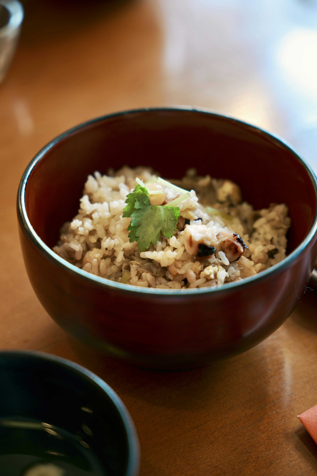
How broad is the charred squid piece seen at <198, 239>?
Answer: 13 millimetres.
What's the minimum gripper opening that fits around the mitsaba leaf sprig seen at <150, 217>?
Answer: 26 millimetres.
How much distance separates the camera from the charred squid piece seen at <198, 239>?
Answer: 250 millimetres.
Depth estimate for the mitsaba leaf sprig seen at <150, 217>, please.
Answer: 264 millimetres.
